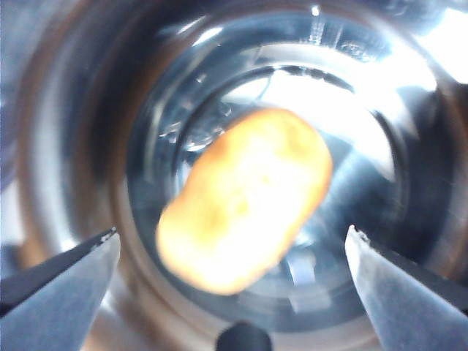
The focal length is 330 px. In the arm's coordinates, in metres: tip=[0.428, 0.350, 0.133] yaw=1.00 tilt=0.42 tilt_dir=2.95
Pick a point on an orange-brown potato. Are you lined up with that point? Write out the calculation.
Orange-brown potato: at (245, 198)
Spot straight below the gripper: (243, 251)
Offset right in the picture ≈ 0.000 m
Offset up in the picture ≈ 0.020 m
Picture right, in the arm's axes = (cos(yaw), sin(yaw)) = (cos(1.00), sin(1.00)) = (0.540, 0.841)
Picture up, in the arm's axes = (-sin(yaw), cos(yaw)) = (-0.841, 0.540)
Move = offset right × picture right + offset up × picture up = 0.000 × (0.540, 0.841) + 0.020 × (-0.841, 0.540) = (-0.017, 0.011) m
Target = tip + move = (0.428, 0.350) + (-0.017, 0.011) = (0.411, 0.361) m
Distance to move = √((-0.017)² + 0.011²) = 0.02025 m
Lined up (within 0.02 m)? 0.02025 ≥ 0.02, so no
